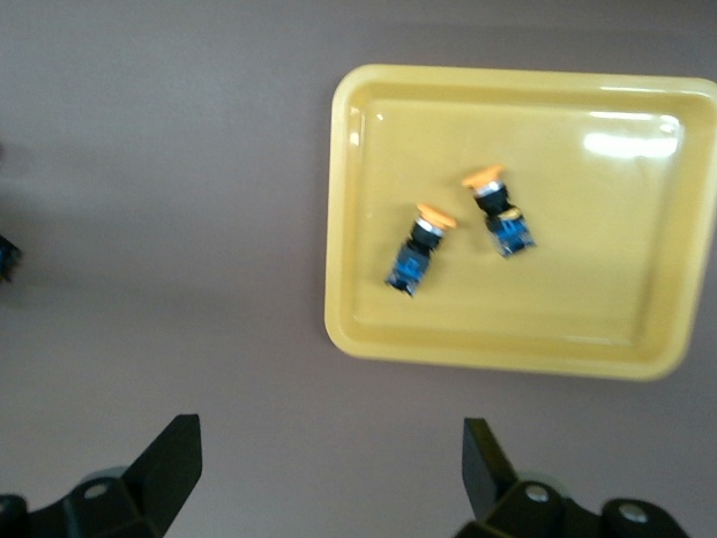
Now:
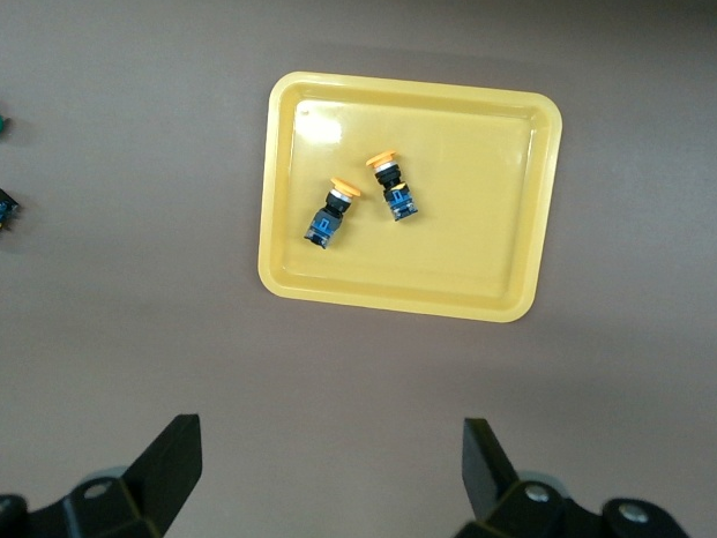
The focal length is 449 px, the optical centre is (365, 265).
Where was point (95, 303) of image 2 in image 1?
[120, 364]
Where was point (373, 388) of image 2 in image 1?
hidden
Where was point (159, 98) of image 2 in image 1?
[186, 108]
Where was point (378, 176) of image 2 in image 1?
[478, 199]
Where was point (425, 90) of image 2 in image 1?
[544, 82]
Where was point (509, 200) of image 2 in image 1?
[649, 221]
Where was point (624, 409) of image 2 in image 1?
out of view
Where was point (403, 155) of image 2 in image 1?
[509, 169]
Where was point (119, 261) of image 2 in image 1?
[147, 314]
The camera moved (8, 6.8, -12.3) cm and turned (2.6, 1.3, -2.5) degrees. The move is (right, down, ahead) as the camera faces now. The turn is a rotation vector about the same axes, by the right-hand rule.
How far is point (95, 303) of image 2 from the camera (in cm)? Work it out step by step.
Same point in image 1: (120, 364)
Lens distortion: small
Corrected for the turn = (120, 364) rotated by (-2.6, -1.3, 2.5) degrees = (99, 376)
Disparity in y = 376 - 303 = 73 px
Pixels from centre = 376 - 265 = 111 px
Depth = (focal length * move down - pixels from centre * move ahead) / disparity = (449 * 6.8 - 111 * (-12.3)) / 73 = (3053.2 - (-1365.3)) / 73 = 4418.5 / 73 = 60.5 cm
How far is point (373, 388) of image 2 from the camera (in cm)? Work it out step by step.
Same point in image 1: hidden, so can't triangulate
Depth ≈ 58.8 cm
